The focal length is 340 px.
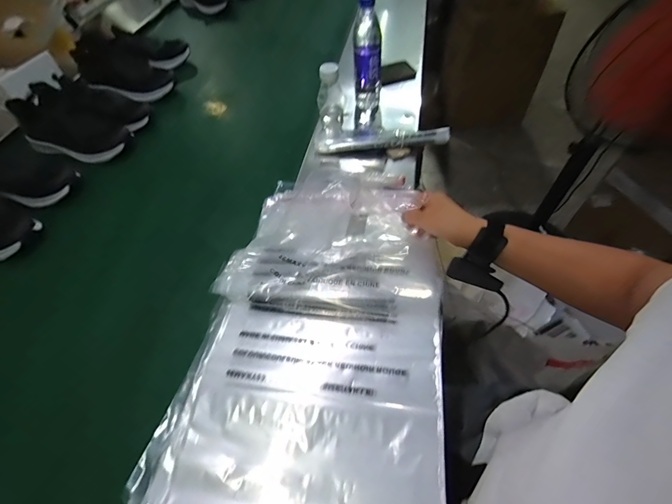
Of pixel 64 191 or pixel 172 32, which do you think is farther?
pixel 172 32

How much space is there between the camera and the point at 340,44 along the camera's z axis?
103.0 cm

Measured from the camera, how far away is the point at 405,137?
2.351 feet

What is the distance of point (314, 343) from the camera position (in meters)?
0.427

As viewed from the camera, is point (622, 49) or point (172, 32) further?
point (172, 32)

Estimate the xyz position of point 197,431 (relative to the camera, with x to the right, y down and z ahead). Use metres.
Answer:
(-0.153, 0.198, 0.379)

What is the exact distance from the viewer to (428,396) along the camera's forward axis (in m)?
0.379

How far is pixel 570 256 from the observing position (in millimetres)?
401

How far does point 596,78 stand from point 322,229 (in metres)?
0.628

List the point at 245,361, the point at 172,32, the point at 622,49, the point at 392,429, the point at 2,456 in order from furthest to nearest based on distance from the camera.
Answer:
the point at 172,32
the point at 622,49
the point at 2,456
the point at 245,361
the point at 392,429

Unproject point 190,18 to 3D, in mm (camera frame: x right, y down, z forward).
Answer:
(-586, -936, 1372)

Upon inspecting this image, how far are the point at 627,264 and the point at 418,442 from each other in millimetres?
294

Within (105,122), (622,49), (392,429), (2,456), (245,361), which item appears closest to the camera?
(392,429)

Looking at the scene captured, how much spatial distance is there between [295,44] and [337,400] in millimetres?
1055

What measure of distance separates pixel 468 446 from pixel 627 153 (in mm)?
890

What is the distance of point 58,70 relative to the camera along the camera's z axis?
0.956 metres

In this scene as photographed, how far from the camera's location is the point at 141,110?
2.840 ft

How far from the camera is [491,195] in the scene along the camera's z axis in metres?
1.556

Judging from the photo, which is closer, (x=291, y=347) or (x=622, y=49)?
(x=291, y=347)

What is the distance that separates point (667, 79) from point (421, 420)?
0.768 meters

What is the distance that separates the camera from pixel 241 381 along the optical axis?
1.316ft

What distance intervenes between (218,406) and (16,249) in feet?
1.786

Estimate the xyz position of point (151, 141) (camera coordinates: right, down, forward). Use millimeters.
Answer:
(-471, -280, 871)
